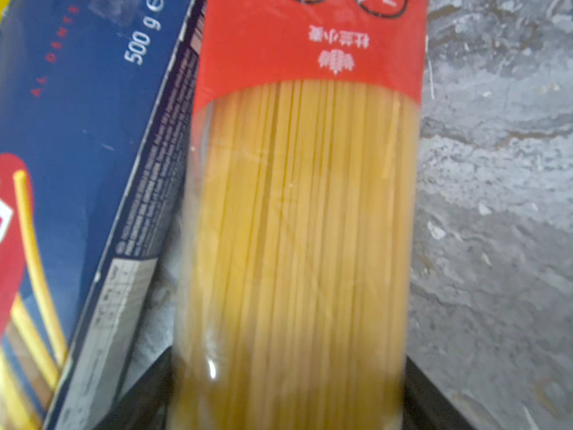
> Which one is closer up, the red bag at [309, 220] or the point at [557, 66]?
It's the red bag at [309, 220].
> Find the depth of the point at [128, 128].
That's 7.8 cm.
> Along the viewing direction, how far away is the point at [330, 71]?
7.3 cm from the camera.
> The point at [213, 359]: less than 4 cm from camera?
Nope
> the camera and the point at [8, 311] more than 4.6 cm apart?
Yep
